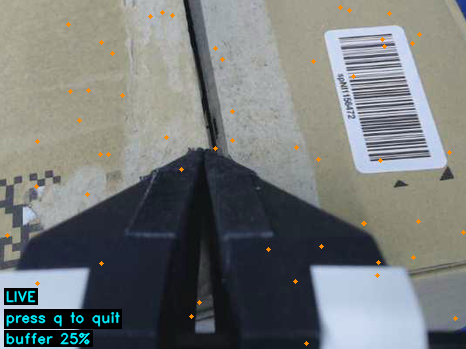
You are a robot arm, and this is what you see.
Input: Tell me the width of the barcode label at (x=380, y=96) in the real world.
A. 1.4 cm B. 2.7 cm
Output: B
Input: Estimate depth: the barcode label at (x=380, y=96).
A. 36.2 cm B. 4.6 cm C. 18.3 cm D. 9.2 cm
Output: C
